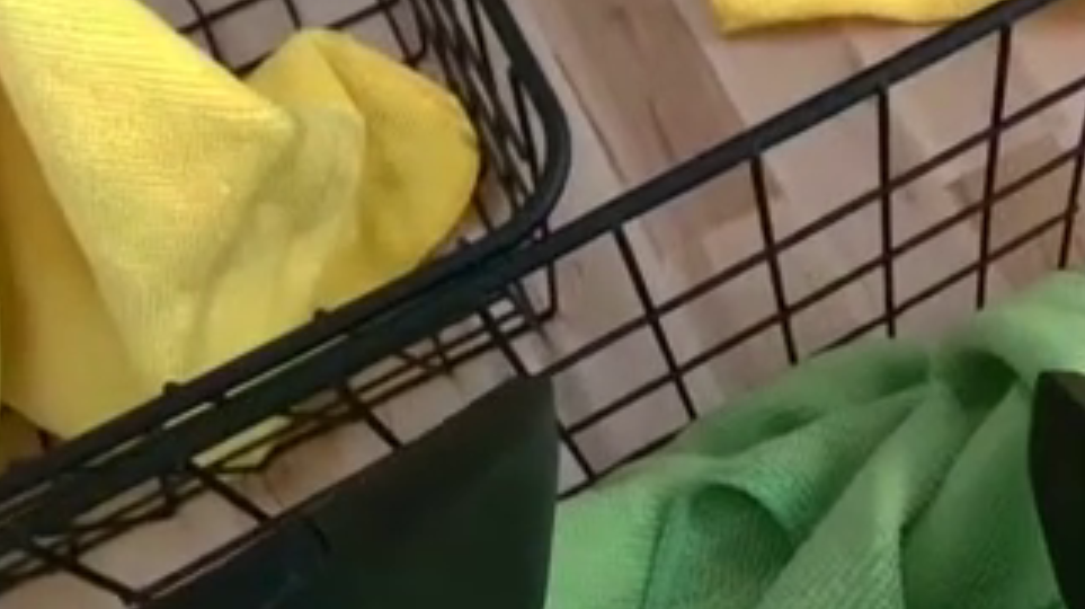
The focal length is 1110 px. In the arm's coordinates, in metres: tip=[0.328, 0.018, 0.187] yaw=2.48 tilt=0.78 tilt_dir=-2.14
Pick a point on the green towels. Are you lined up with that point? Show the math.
Green towels: at (856, 570)
Going straight down, the gripper lands at: (818, 561)
Offset right in the image ≈ 0.006 m
Offset up in the image ≈ -0.001 m
Image right, in the arm's axes = (cos(yaw), sin(yaw)) = (cos(2.48), sin(2.48)) = (-0.789, 0.614)
Image up, in the arm's axes = (-sin(yaw), cos(yaw)) = (-0.614, -0.789)
Move = offset right × image right + offset up × image up = 0.006 × (-0.789, 0.614) + (-0.001) × (-0.614, -0.789) = (-0.004, 0.004) m
Goal = tip + move = (0.328, 0.018) + (-0.004, 0.004) = (0.324, 0.022) m
Distance to move = √((-0.004)² + 0.004²) = 0.006 m
Lined up (within 0.02 m)? 0.006 < 0.02, so yes
